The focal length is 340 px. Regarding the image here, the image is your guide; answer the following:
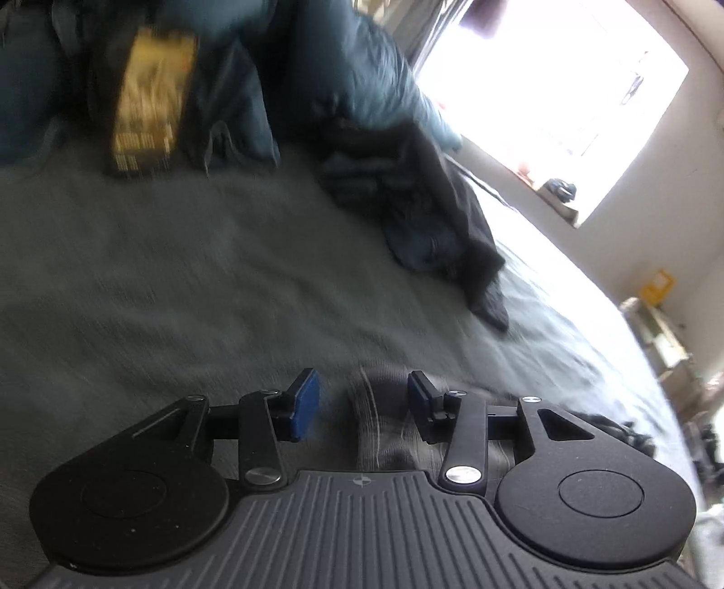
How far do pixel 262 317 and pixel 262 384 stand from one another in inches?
2.29

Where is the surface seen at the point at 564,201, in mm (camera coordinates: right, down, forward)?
(1447, -687, 2067)

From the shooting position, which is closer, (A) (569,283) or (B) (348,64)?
(B) (348,64)

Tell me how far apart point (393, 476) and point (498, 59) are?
8.628 ft

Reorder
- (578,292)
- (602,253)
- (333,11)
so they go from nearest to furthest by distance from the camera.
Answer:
(333,11) < (578,292) < (602,253)

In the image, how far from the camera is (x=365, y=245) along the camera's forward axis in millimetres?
388

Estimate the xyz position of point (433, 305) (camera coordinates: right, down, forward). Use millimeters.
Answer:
(78, 10, 378)

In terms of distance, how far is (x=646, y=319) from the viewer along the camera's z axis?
66.34 inches

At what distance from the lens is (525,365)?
1.298 ft

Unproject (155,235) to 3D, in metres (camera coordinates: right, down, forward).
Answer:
(-0.156, -0.045, 0.215)

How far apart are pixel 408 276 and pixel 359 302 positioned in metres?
0.109

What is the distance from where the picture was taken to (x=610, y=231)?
183.8cm

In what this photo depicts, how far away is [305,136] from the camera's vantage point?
494 mm

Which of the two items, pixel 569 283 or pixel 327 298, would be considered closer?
pixel 327 298

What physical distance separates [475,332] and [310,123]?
0.391 meters

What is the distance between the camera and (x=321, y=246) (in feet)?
1.103

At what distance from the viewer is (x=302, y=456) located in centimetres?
15.1

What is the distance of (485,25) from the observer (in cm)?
158.7

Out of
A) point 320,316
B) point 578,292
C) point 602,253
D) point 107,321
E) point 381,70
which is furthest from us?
point 602,253

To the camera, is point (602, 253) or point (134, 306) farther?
point (602, 253)

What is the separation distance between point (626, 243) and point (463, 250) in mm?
2206

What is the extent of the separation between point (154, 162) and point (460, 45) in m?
2.323

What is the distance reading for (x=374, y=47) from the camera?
0.490m
